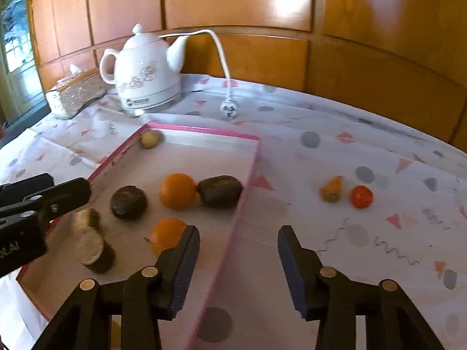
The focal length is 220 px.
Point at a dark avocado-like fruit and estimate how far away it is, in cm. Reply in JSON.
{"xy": [218, 191], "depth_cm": 21.4}
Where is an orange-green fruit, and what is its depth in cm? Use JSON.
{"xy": [177, 194], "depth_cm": 20.8}
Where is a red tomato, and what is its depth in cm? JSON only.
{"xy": [361, 196], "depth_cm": 23.2}
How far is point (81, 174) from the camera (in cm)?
27.8
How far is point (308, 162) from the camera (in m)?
0.296
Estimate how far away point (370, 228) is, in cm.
21.5
